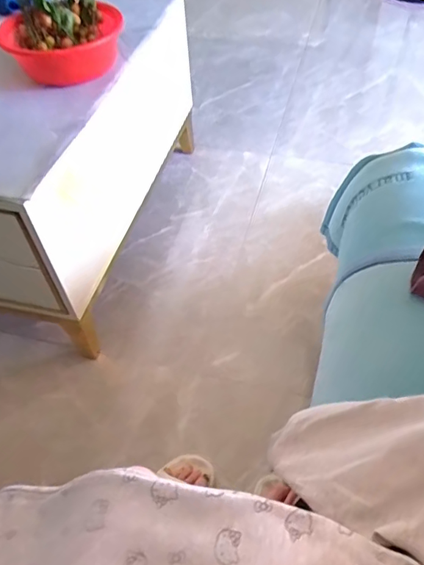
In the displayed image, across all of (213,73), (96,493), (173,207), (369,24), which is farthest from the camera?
(369,24)

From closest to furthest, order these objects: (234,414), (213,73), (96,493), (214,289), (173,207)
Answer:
(96,493) < (234,414) < (214,289) < (173,207) < (213,73)

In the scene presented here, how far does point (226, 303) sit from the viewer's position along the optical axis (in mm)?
1167

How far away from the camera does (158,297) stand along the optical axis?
1213mm

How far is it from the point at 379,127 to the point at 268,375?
1018 mm

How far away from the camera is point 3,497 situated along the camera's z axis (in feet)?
1.636

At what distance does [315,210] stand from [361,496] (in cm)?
93.0

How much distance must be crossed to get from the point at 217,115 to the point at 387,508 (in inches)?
56.71

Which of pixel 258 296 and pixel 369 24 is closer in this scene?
pixel 258 296

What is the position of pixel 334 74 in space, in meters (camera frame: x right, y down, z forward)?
(0.479, -0.813, 1.850)

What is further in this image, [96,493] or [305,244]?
[305,244]

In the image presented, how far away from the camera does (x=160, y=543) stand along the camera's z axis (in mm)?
358

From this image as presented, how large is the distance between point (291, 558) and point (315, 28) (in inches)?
87.09

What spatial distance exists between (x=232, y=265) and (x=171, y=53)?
0.515 m

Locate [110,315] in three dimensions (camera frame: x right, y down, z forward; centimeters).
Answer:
(-25.5, 8.4, 118.8)

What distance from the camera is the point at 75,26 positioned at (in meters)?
0.917

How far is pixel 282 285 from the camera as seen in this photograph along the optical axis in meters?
1.160

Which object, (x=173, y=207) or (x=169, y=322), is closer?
(x=169, y=322)

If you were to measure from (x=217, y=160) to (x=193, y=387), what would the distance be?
30.97 inches

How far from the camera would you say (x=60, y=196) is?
2.576ft

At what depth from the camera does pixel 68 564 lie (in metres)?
0.363

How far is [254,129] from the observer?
156.9 centimetres

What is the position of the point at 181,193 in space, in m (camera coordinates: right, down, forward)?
(-0.090, -0.262, 1.405)
